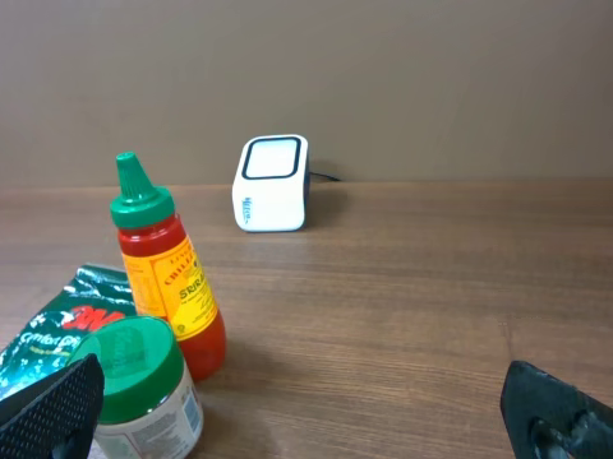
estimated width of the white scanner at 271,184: 9 cm.
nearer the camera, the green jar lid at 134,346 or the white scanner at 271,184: The green jar lid.
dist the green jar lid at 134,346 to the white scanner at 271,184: 30 cm.
